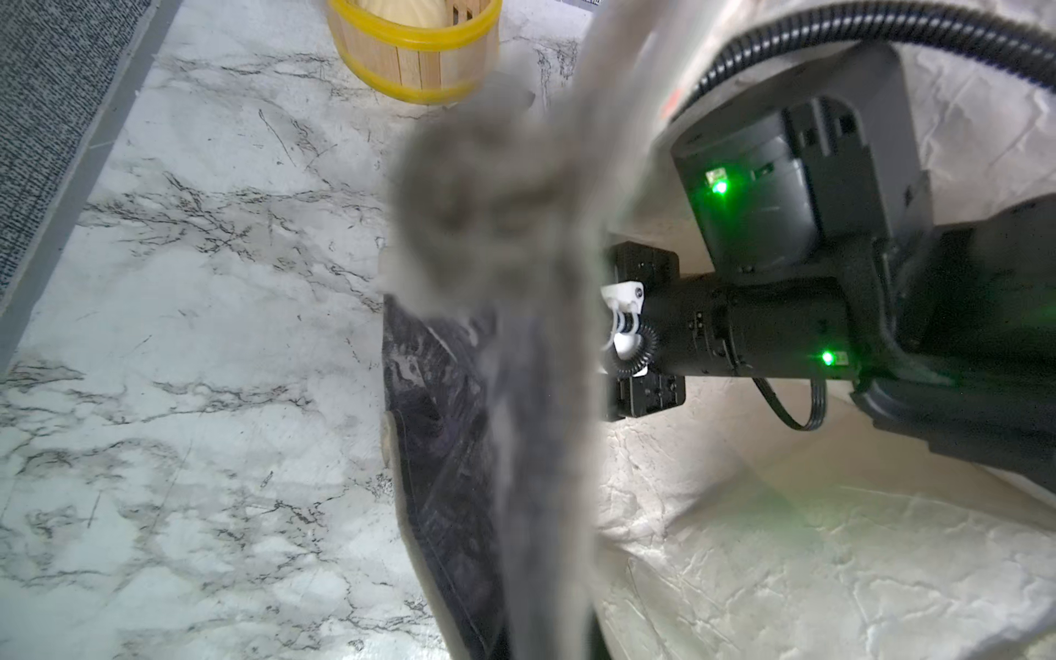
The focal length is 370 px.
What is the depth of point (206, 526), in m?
0.238
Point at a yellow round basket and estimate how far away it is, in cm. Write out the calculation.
Pixel: (419, 65)
Endpoints: (339, 51), (497, 51)
Size in pixels = 497 - 339 = 158 px
Actual size: about 14.4 cm
Distance from the camera = focal length * actual size / size in pixels = 370 * 14.4 / 158 = 33.7 cm
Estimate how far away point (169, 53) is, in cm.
31.4
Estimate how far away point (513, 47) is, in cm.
40.4
